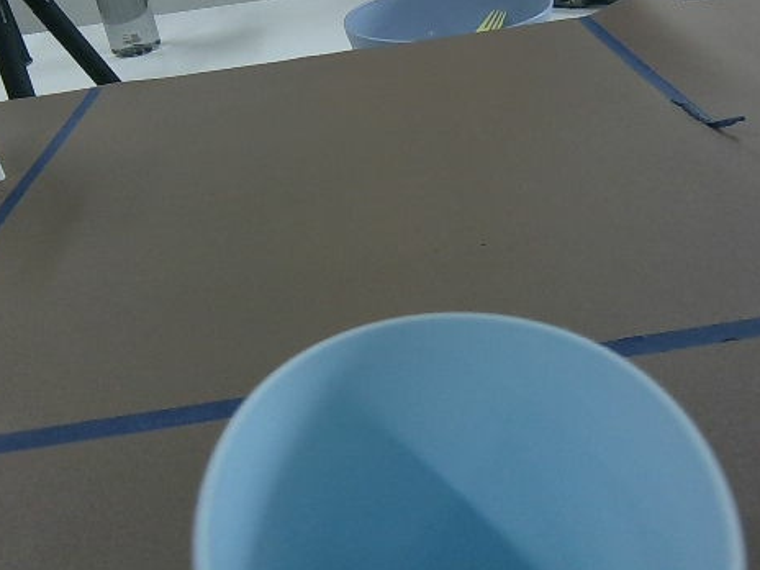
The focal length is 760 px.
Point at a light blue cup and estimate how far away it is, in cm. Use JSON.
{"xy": [451, 456], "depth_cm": 16.5}
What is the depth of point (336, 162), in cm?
44.2
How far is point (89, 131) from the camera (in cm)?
53.5
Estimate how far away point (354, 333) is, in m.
0.155
